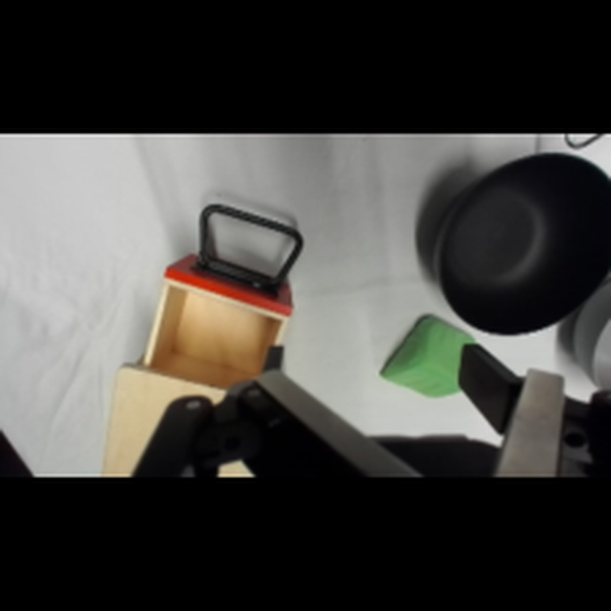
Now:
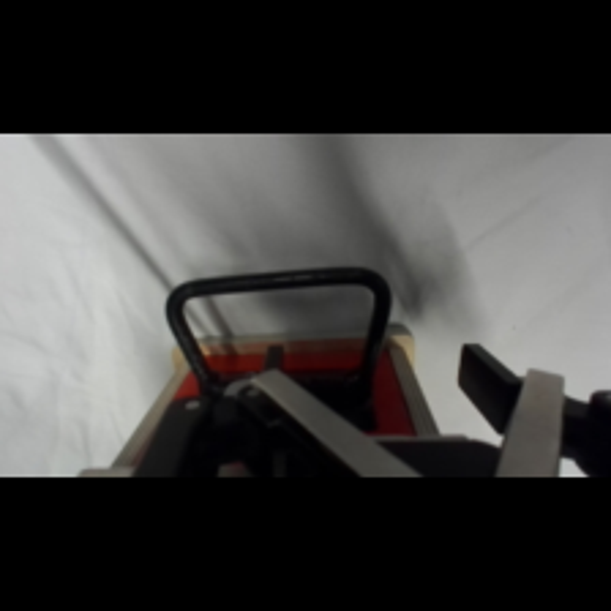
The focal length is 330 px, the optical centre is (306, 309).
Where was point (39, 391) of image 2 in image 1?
[61, 328]
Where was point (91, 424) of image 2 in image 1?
[85, 355]
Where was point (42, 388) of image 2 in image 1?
[64, 327]
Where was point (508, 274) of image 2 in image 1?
[326, 337]
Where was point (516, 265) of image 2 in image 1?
[330, 334]
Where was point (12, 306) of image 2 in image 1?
[70, 280]
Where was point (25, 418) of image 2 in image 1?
[43, 342]
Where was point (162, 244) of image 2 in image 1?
hidden
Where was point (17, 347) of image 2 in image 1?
[61, 301]
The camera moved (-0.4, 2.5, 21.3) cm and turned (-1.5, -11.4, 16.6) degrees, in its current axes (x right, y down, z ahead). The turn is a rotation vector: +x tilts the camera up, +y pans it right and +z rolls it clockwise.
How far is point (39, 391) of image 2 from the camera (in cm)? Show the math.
Same point in image 1: (61, 328)
Lens distortion: small
Corrected for the turn = (61, 328) rotated by (1.5, 11.4, -16.6) degrees = (163, 370)
Parallax in x = 163 - 39 = 124 px
Pixels from centre = 163 - 306 = -143 px
Depth = (focal length * move right - pixels from centre * move ahead) / parallax = (330 * (-0.4) - (-143) * 21.3) / 124 = (-132 - (-3045.9)) / 124 = 2913.9 / 124 = 23.5 cm
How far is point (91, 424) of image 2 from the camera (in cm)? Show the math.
Same point in image 1: (85, 355)
Lens distortion: small
Corrected for the turn = (85, 355) rotated by (1.5, 11.4, -16.6) degrees = (188, 388)
Parallax in x = 188 - 91 = 97 px
Pixels from centre = 188 - 306 = -118 px
Depth = (focal length * move right - pixels from centre * move ahead) / parallax = (330 * (-0.4) - (-118) * 21.3) / 97 = (-132 - (-2513.4)) / 97 = 2381.4 / 97 = 24.6 cm
